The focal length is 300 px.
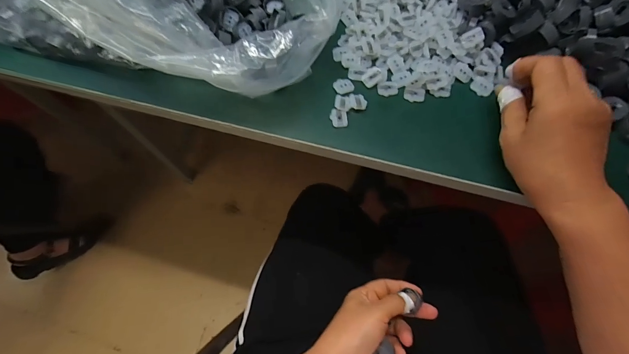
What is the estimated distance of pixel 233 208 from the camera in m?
1.073

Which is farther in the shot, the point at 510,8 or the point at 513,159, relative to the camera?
the point at 510,8

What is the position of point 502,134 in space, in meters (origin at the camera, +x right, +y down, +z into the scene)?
(0.175, -0.039, 0.279)

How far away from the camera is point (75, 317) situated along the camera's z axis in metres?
0.931

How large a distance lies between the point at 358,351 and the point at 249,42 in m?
0.307

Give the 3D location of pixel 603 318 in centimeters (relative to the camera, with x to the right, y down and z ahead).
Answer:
(22.6, 11.1, 23.6)

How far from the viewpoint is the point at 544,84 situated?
243mm

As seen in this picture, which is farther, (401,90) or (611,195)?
(401,90)

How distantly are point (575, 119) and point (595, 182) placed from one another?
0.054m

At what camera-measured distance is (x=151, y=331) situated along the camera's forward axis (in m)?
0.911

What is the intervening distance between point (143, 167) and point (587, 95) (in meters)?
1.122

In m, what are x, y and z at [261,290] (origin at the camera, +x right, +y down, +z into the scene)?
(-0.091, 0.192, 0.511)

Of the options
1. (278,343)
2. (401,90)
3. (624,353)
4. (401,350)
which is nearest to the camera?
(624,353)

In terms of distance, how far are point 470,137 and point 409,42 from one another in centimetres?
13.5

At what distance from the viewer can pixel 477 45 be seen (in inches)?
13.02

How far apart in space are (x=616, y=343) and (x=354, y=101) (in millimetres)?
298

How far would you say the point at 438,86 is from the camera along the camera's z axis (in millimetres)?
327

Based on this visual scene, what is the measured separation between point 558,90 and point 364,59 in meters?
0.189

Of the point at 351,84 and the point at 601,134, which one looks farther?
the point at 351,84

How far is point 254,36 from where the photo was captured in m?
0.278

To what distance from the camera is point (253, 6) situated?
1.193 feet

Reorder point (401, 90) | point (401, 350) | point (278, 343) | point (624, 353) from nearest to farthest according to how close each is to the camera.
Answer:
point (624, 353)
point (401, 350)
point (401, 90)
point (278, 343)

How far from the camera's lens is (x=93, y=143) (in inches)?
36.40
